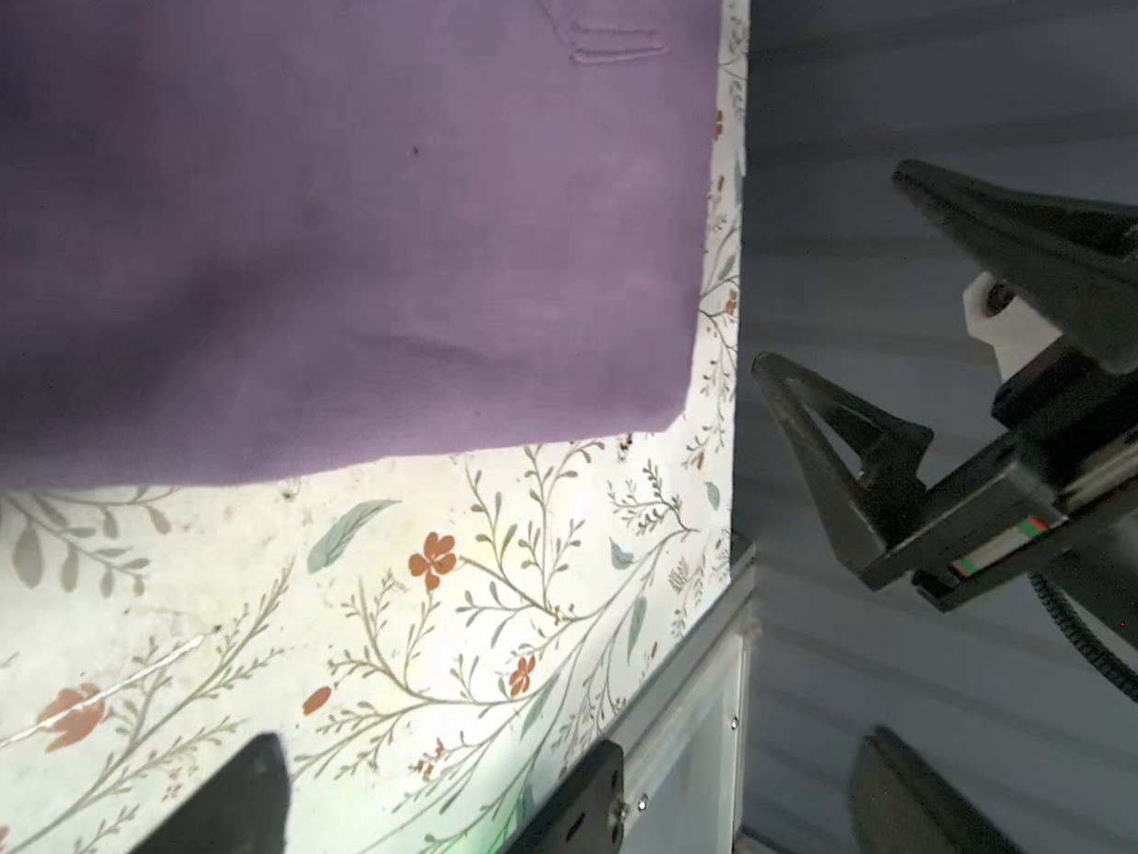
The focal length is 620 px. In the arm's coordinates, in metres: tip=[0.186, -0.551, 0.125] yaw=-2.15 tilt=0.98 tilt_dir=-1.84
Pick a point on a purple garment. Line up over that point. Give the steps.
Purple garment: at (263, 204)
Spot straight below the gripper: (215, 581)
Error right in the picture ≈ 0.007 m
Error up in the picture ≈ 0.081 m
Picture right, in the arm's axes = (cos(yaw), sin(yaw)) = (cos(-2.15), sin(-2.15)) = (-0.547, -0.837)
Picture up, in the arm's axes = (-sin(yaw), cos(yaw)) = (0.837, -0.547)
Move = error right × picture right + error up × picture up = 0.007 × (-0.547, -0.837) + 0.081 × (0.837, -0.547) = (0.064, -0.050) m
Goal = tip + move = (0.186, -0.551) + (0.064, -0.050) = (0.250, -0.601) m
Length of the move = √(0.064² + (-0.050)²) = 0.081 m
Lined up already (within 0.02 m)? 0.081 ≥ 0.02, so no
